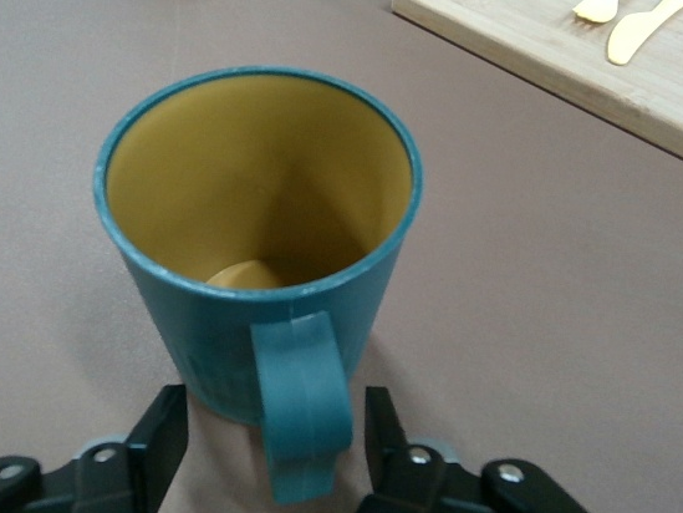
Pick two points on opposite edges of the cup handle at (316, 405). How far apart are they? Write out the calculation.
Physical span ≈ 1.8 cm
Edges: (262, 414), (348, 400)
Apparent span = √((348 − 262)² + (414 − 400)²) = 87 px
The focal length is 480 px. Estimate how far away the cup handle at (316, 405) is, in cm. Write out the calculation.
Depth = focal length × physical span / apparent span = 480 × 1.8 / 87 = 9.9 cm
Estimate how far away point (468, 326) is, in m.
0.204
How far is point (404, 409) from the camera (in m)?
0.181
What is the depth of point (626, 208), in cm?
25.0
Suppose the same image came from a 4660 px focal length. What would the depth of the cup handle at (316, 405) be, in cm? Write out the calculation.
Depth = focal length × physical span / apparent span = 4660 × 1.8 / 87 = 96.4 cm
